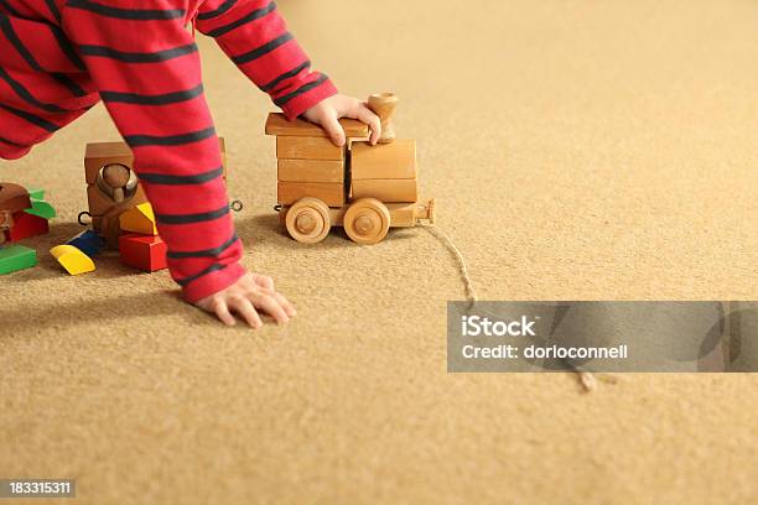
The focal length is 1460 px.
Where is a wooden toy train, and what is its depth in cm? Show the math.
Position in the image: (347, 178)
Edges: (278, 166), (434, 199)
Size in pixels = sqrt((434 - 278)^2 + (199 - 166)^2) = 159 px
Real size: about 18.7 cm
Depth = focal length * real size / size in pixels = 1460 * 18.7 / 159 = 171.7 cm
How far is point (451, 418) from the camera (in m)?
1.36
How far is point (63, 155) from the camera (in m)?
2.07
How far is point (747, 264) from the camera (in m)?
1.66
